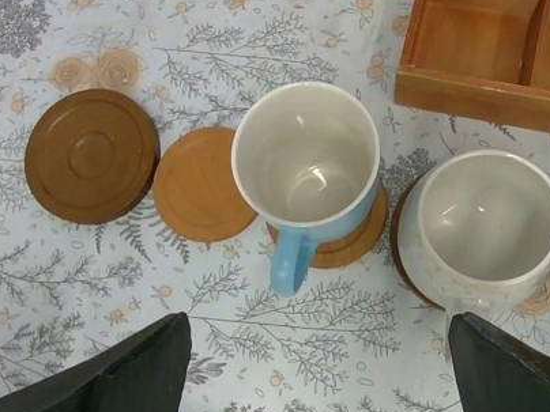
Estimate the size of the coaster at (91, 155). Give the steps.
Real size ≈ 10.7 cm
Opposite edges: (70, 221), (112, 91)
Apparent size = √((112 - 70)² + (221 - 91)²) = 137 px
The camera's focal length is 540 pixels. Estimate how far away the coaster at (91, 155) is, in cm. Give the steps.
Depth = focal length × real size / apparent size = 540 × 10.7 / 137 = 42.2 cm
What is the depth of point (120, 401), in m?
0.10
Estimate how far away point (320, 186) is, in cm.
38.9
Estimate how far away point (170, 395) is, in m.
0.13
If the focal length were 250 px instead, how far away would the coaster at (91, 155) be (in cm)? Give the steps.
Depth = focal length × real size / apparent size = 250 × 10.7 / 137 = 19.5 cm
